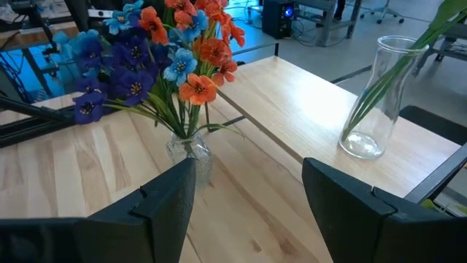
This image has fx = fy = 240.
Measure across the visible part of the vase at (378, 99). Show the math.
True span ≈ 15.0 cm
Edges: (355, 156), (405, 36)
Span in pixels = √((405 - 355)² + (156 - 36)²) = 130 px
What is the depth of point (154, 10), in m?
0.246
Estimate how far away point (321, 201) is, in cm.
8.8
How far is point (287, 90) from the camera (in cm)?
44.6
